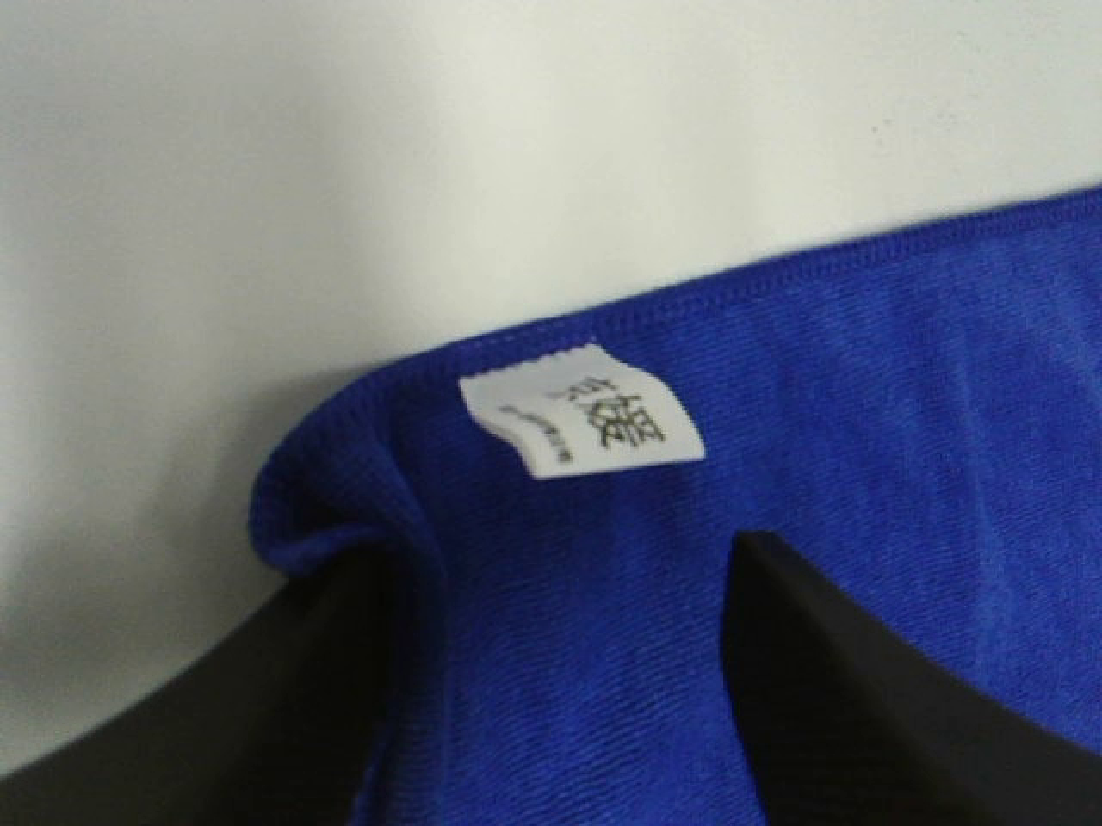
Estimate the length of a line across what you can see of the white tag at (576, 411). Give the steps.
Real size ≈ 2.8 cm
Edge pixels: (477, 424), (677, 398)
Size in pixels = √((677 − 477)² + (424 − 398)²) = 202 px
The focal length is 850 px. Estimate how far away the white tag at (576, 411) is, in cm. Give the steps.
Distance from the camera = focal length × real size ÷ size in pixels = 850 × 2.8 ÷ 202 = 11.8 cm
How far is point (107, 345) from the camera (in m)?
0.11
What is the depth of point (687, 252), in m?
0.15
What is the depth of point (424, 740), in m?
0.12
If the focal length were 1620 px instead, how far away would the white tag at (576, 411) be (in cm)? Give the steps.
Distance from the camera = focal length × real size ÷ size in pixels = 1620 × 2.8 ÷ 202 = 22.5 cm
